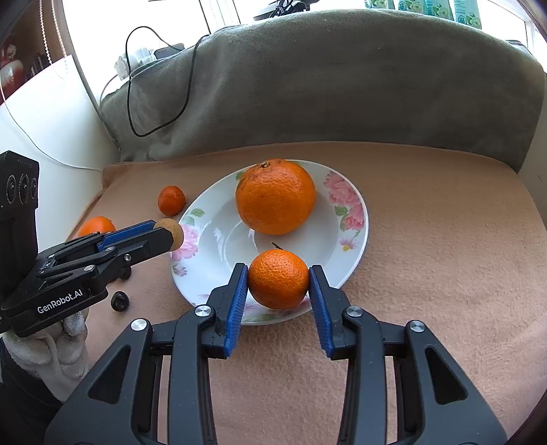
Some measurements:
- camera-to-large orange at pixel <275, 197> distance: 6.5 inches
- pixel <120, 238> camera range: 5.7 inches
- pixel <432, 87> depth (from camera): 6.1 inches
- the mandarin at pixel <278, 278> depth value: 4.2 inches
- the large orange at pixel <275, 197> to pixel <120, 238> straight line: 5.2 inches
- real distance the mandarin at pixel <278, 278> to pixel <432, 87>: 10.0 inches
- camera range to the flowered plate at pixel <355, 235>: 6.0 inches
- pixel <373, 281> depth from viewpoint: 5.9 inches
